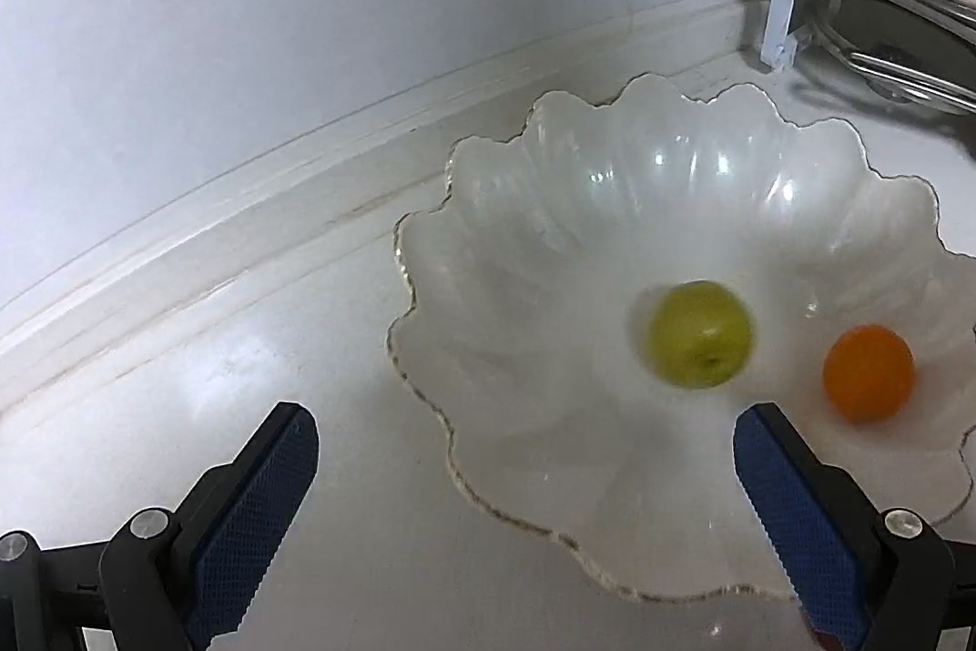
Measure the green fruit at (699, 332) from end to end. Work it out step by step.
Real size: about 4.9 cm
Edges: (699, 281), (699, 388)
Size in pixels = 388 - 281 = 107 px
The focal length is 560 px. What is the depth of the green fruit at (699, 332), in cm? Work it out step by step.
Distance from the camera = focal length * real size / size in pixels = 560 * 4.9 / 107 = 25.6 cm
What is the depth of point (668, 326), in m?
0.244
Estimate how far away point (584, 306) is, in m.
0.287
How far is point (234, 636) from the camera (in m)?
0.181
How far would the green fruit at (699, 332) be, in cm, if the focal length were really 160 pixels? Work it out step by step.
Distance from the camera = focal length * real size / size in pixels = 160 * 4.9 / 107 = 7.3 cm
